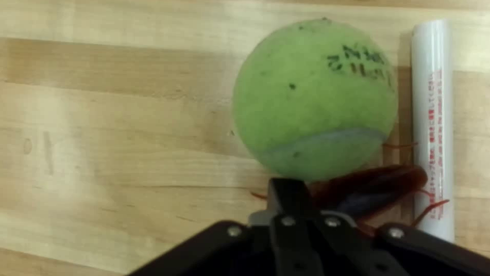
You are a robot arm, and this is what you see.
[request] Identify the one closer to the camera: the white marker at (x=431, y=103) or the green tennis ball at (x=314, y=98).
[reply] The green tennis ball
